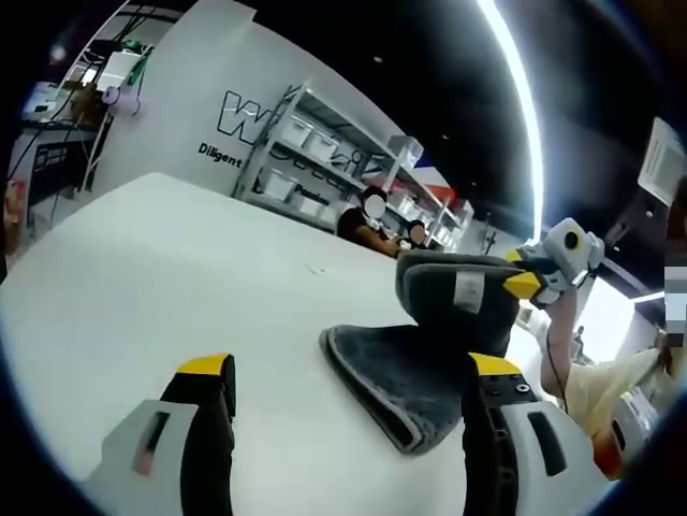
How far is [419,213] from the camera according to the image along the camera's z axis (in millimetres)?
3475

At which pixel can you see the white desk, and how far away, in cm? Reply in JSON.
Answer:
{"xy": [161, 280], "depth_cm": 17.0}

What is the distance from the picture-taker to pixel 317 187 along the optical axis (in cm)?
288.8

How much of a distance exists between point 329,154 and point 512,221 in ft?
16.39

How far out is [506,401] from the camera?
0.198ft

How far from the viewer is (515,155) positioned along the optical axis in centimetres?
238.2

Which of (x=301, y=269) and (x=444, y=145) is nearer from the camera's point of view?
(x=301, y=269)

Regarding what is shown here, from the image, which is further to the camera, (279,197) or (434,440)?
(279,197)

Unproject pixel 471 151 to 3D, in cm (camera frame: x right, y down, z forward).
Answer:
(198.6, -170.4, 295.3)

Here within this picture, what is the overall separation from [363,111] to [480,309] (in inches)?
129.28

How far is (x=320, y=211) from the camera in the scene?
246.1 centimetres

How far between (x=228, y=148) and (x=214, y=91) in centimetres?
70.0

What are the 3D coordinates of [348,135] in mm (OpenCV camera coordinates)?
(12, -1554, 2617)

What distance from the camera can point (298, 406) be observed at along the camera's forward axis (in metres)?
0.13

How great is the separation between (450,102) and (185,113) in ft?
9.85

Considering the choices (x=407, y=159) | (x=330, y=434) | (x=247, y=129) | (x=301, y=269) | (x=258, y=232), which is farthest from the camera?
(x=407, y=159)

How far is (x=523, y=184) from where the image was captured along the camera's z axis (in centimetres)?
288.8

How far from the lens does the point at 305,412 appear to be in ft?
0.42
